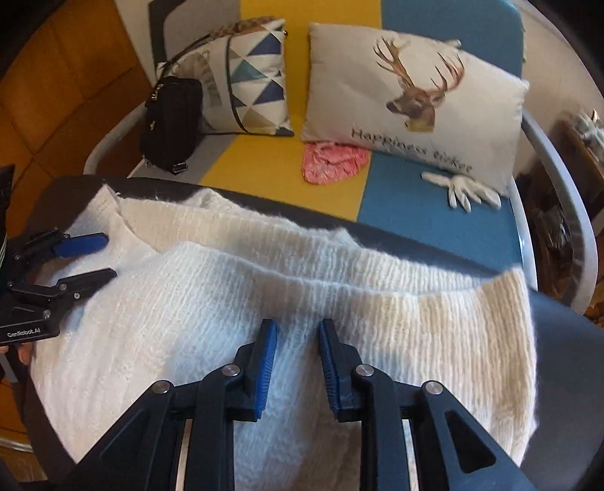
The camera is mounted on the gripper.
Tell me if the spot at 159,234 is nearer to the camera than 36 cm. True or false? True
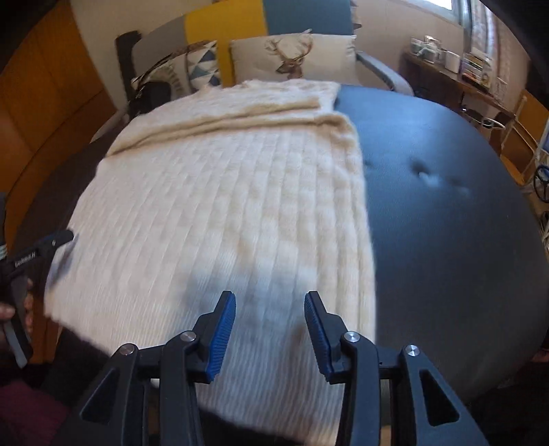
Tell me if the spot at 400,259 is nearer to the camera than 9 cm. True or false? False
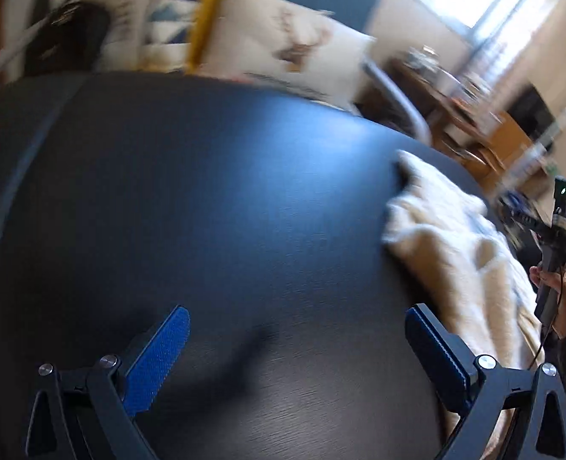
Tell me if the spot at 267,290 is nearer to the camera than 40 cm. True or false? True
